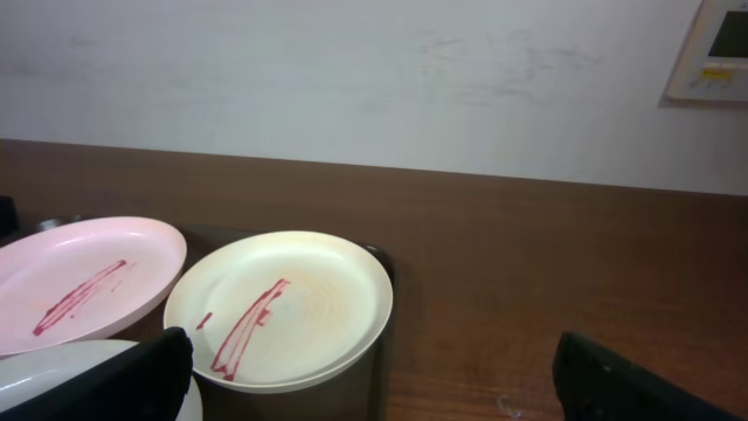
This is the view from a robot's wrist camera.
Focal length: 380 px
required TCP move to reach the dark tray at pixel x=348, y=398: 1.6cm left, 16.1cm down, 11.5cm forward
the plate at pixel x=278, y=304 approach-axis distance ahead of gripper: 20.3cm
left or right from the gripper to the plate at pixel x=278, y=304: left
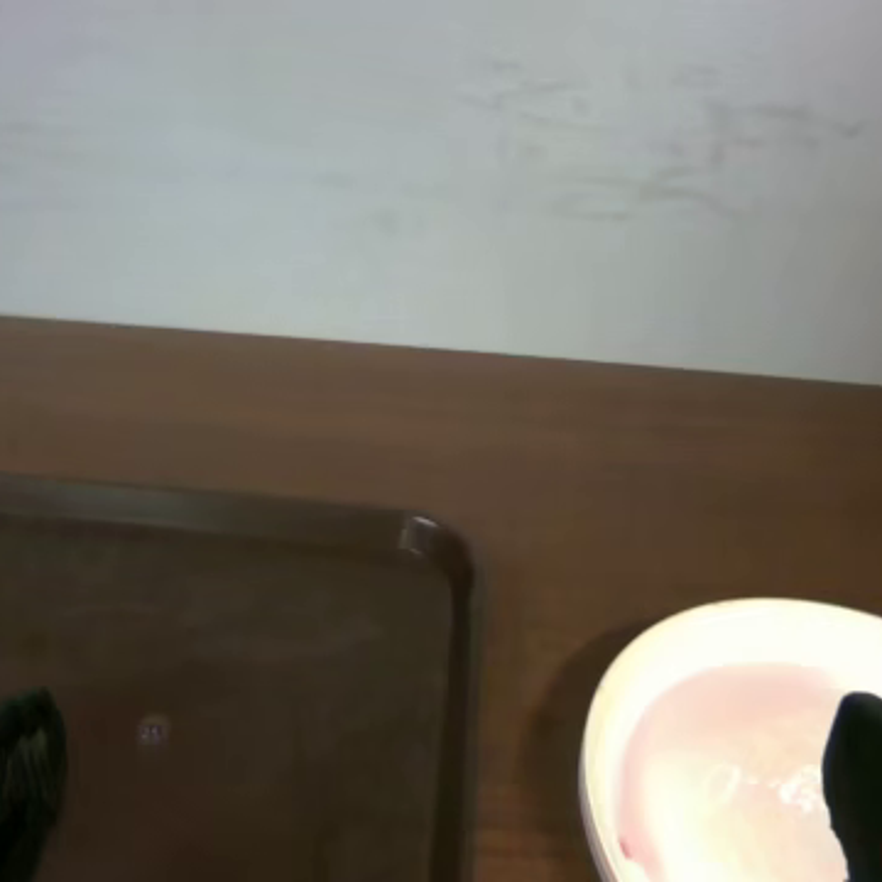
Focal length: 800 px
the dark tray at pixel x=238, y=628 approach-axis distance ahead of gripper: 20.9cm
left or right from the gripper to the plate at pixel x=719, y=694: right
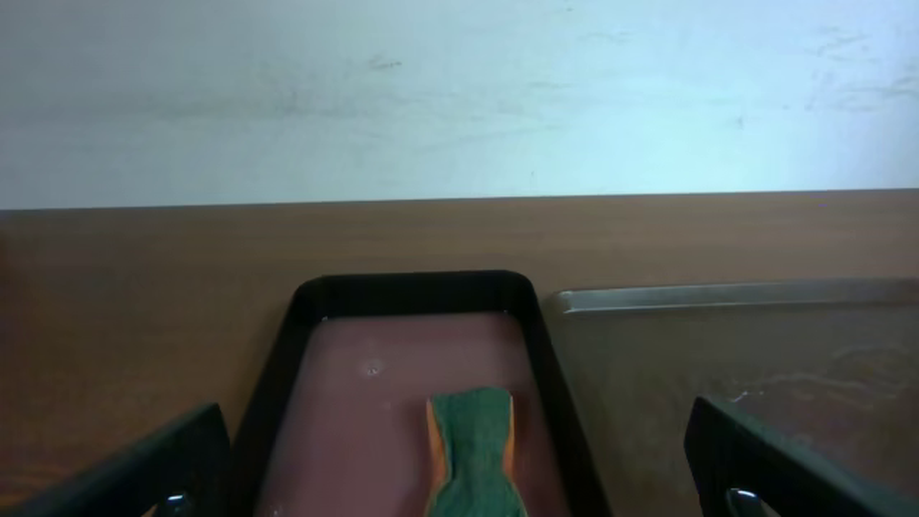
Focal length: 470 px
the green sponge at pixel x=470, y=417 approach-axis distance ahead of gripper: 13.0cm
